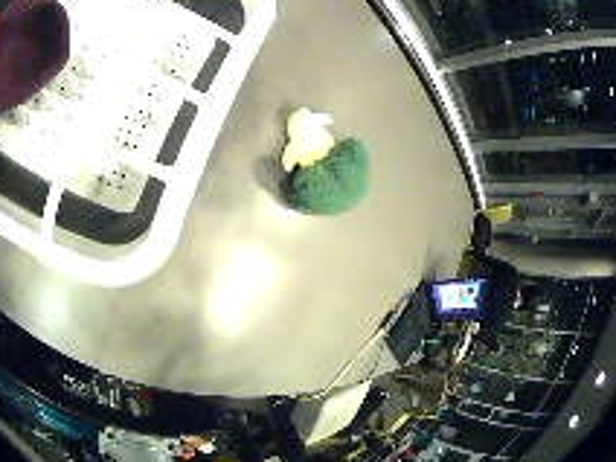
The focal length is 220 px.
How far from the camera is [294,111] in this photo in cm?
29.2

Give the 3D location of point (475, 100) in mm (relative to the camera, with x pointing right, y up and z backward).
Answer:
(2425, 1619, -2233)

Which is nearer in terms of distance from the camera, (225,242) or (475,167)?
(225,242)

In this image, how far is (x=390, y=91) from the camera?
46.1 centimetres

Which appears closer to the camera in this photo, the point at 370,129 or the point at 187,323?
the point at 187,323

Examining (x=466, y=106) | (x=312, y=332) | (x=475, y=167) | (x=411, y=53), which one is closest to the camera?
(x=312, y=332)

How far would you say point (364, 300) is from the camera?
561mm

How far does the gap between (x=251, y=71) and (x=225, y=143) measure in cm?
12.0

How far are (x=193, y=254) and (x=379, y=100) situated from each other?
496mm

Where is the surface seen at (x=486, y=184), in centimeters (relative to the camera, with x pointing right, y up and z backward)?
(280.0, 51.5, -281.0)

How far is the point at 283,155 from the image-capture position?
1.077ft

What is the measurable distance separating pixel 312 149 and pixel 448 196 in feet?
2.557

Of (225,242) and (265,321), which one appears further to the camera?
(265,321)

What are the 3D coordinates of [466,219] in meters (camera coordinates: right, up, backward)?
(0.882, 0.010, -1.085)

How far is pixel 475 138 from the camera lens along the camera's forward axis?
7.065ft

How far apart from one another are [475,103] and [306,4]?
3.301 m

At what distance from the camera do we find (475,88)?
2260 millimetres

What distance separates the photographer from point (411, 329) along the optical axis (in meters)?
0.791

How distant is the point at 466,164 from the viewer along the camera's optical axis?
2108mm

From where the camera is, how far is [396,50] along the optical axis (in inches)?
17.61

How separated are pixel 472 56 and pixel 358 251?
78.53 inches

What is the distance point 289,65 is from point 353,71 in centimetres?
16.8

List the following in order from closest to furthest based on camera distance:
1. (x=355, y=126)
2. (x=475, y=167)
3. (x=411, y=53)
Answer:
(x=355, y=126)
(x=411, y=53)
(x=475, y=167)
